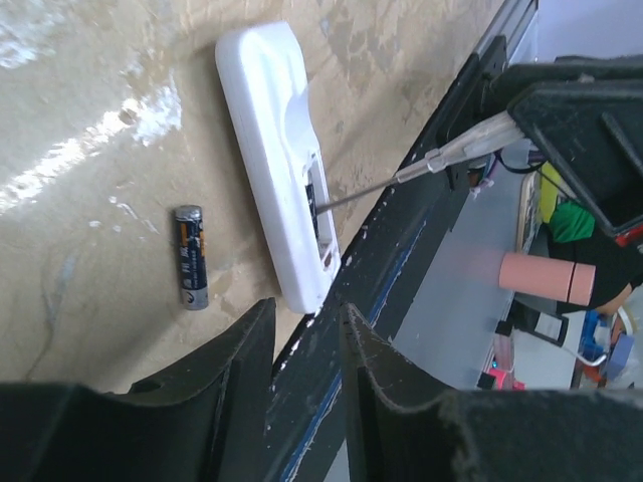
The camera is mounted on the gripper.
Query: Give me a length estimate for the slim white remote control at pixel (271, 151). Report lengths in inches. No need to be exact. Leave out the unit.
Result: 5
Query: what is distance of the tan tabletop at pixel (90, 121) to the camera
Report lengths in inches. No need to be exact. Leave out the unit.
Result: 5
